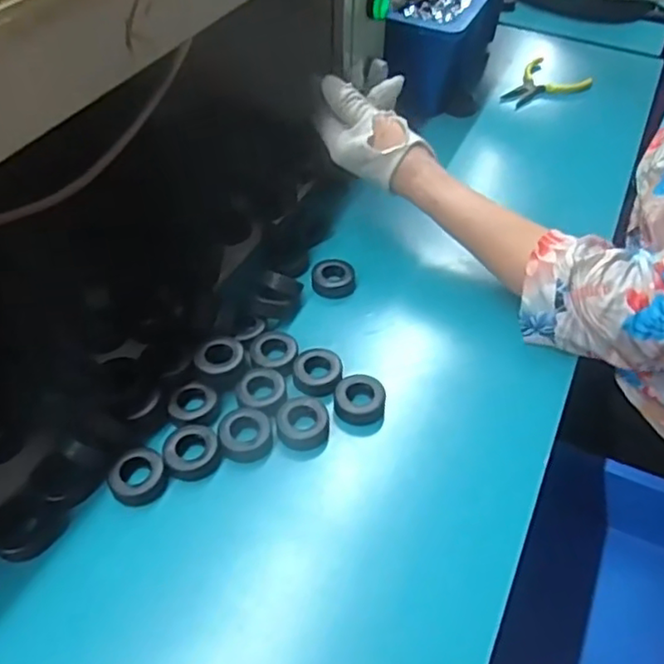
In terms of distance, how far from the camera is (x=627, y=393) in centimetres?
70.5

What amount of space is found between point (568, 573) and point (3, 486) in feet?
1.776

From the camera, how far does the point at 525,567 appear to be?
67.7 centimetres

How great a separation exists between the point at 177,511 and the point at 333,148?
0.346 meters

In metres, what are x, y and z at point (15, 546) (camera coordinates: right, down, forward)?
(-0.199, 0.135, 0.410)

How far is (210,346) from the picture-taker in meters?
0.493

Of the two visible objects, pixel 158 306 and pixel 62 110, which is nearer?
pixel 62 110

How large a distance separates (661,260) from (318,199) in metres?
0.330

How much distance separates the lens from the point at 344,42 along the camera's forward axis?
661mm

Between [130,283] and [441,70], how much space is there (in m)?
0.461

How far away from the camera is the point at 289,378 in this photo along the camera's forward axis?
498 mm

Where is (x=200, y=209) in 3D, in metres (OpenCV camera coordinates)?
(-0.116, -0.108, 0.576)

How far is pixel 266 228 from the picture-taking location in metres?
0.625

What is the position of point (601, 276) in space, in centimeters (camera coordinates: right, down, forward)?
(20.4, -4.2, 49.4)

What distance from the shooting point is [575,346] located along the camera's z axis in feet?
1.687

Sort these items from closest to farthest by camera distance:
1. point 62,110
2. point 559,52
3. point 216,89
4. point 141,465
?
1. point 62,110
2. point 141,465
3. point 216,89
4. point 559,52

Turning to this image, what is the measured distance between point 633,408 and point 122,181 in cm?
56.4

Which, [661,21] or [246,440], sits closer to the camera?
[246,440]

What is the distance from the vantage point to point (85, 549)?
42.8cm

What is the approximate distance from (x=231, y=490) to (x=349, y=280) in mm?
212

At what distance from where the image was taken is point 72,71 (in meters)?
0.346

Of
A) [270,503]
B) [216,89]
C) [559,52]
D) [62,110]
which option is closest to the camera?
[62,110]

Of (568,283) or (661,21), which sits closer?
(568,283)
